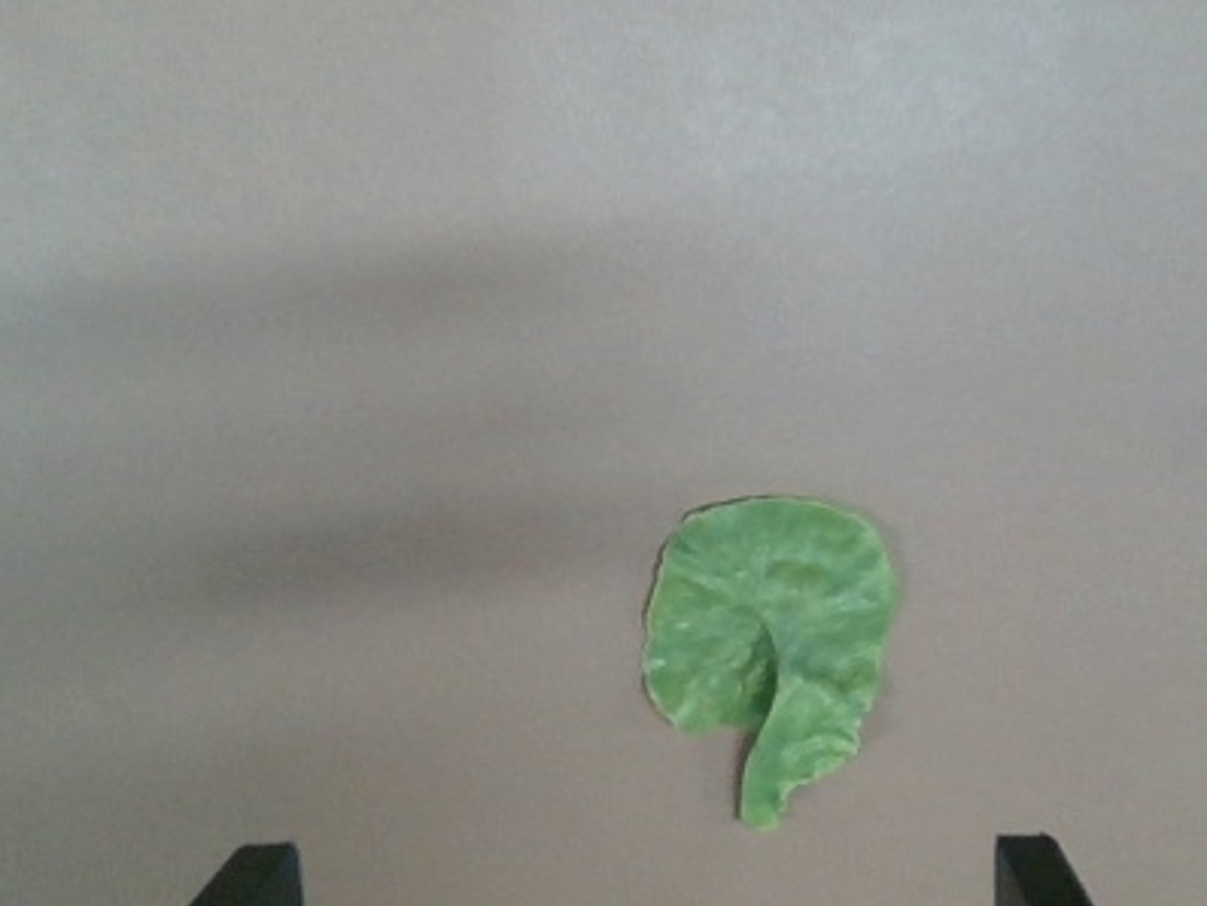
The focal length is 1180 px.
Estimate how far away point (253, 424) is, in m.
0.463
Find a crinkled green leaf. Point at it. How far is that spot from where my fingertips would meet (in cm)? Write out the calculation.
Where the fingertips would meet: at (653, 855), depth ≈ 16.4 cm
Crinkled green leaf: at (773, 597), depth ≈ 48.9 cm
Forward = object depth - fingertip depth = 48.9 - 16.4 = 32.5 cm
Right of the fingertips ≈ 2.8 cm
Down from the fingertips ≈ 1.1 cm
Straight-line distance = √(forward² + right² + down²) = √(32.5² + 2.8² + 1.1²) = 32.6 cm
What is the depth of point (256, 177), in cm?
44.3
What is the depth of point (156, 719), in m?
0.487
